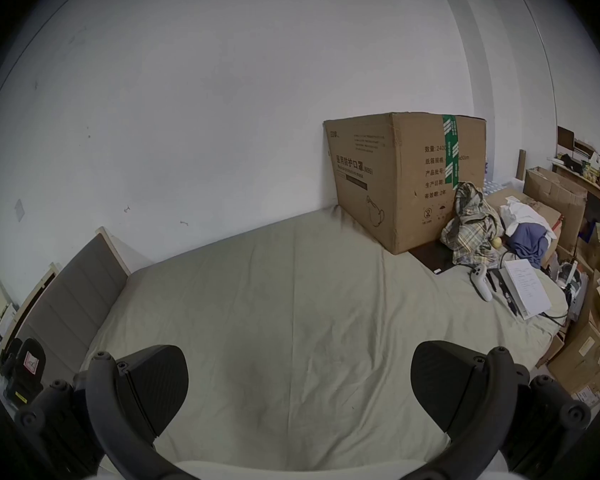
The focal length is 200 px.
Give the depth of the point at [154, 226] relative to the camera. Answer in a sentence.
The distance from the camera to the point at [154, 226] is 102.7cm.
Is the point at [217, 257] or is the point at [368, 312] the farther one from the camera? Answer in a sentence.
Looking at the point at [217, 257] and the point at [368, 312], the one further back is the point at [217, 257].
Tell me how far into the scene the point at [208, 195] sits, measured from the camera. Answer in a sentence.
The point at [208, 195] sits 103.8cm from the camera.
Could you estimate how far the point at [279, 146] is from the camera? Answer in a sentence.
The estimated depth of the point at [279, 146] from the camera is 101.0cm.
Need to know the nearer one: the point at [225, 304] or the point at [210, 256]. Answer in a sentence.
The point at [225, 304] and the point at [210, 256] differ in depth, and the closer of them is the point at [225, 304].
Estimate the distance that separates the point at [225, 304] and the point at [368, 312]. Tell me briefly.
Straight-line distance, the point at [225, 304] to the point at [368, 312]: 47.8cm.
